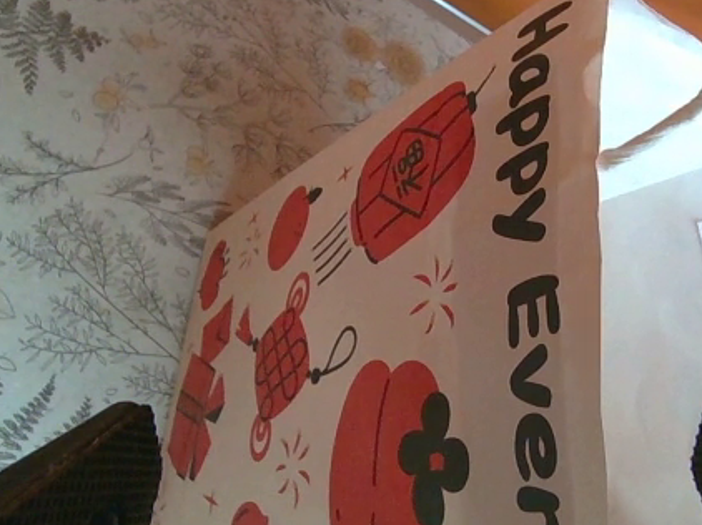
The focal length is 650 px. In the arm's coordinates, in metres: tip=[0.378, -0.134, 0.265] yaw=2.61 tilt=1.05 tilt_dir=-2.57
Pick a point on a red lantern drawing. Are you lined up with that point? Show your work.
Red lantern drawing: at (280, 369)
Where the gripper would land, going straight down: (66, 478)
Offset right in the picture ≈ 0.038 m
Offset up in the picture ≈ 0.033 m
Picture right, in the arm's axes = (cos(yaw), sin(yaw)) = (cos(2.61), sin(2.61)) = (-0.862, 0.507)
Picture up, in the arm's axes = (-sin(yaw), cos(yaw)) = (-0.507, -0.862)
Move = offset right × picture right + offset up × picture up = 0.038 × (-0.862, 0.507) + 0.033 × (-0.507, -0.862) = (-0.049, -0.009) m
Target = tip + move = (0.378, -0.134) + (-0.049, -0.009) = (0.329, -0.143) m
Distance to move = √((-0.049)² + (-0.009)²) = 0.050 m
Lined up (within 0.02 m)? 0.050 ≥ 0.02, so no
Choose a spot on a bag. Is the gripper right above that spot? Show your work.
Bag: at (413, 336)
Where the gripper would land, going straight down: (66, 478)
Offset right in the picture ≈ 0.039 m
Offset up in the picture ≈ 0.031 m
Picture right, in the arm's axes = (cos(yaw), sin(yaw)) = (cos(2.61), sin(2.61)) = (-0.862, 0.507)
Picture up, in the arm's axes = (-sin(yaw), cos(yaw)) = (-0.507, -0.862)
Move = offset right × picture right + offset up × picture up = 0.039 × (-0.862, 0.507) + 0.031 × (-0.507, -0.862) = (-0.049, -0.007) m
Target = tip + move = (0.378, -0.134) + (-0.049, -0.007) = (0.329, -0.141) m
Distance to move = √((-0.049)² + (-0.007)²) = 0.049 m
Lined up (within 0.02 m)? 0.049 ≥ 0.02, so no
